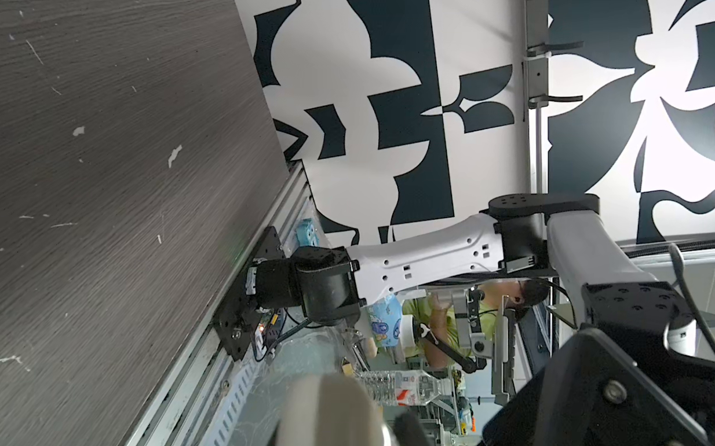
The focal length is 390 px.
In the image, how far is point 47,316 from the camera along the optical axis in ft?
0.864

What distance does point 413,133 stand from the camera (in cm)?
72.5

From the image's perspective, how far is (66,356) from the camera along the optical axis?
27.3 cm

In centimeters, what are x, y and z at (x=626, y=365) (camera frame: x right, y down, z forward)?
(9.4, 4.7, 14.0)

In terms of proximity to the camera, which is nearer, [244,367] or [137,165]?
[137,165]

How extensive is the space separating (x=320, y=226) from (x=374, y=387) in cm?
36.2

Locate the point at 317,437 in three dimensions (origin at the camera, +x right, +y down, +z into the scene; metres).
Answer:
(-0.007, 0.033, 0.064)

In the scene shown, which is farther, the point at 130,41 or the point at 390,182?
the point at 390,182

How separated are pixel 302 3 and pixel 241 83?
0.582ft

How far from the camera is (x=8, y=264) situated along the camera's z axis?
243 mm

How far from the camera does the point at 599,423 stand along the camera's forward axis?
0.137 metres

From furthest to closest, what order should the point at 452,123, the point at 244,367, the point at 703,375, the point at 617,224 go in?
1. the point at 617,224
2. the point at 452,123
3. the point at 244,367
4. the point at 703,375

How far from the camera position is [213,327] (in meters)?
0.442

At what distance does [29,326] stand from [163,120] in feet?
0.734

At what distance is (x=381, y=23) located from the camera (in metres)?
0.642

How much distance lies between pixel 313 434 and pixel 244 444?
1.580ft

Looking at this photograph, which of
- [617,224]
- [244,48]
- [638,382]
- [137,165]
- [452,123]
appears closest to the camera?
[638,382]

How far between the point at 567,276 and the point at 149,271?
0.402 metres

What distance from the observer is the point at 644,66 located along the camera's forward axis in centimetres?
62.6

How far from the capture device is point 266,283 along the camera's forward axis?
0.507 m

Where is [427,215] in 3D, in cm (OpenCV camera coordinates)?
(14.3, -1.6, 80.6)

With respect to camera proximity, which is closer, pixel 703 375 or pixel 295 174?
pixel 703 375

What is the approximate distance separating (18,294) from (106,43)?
215 millimetres
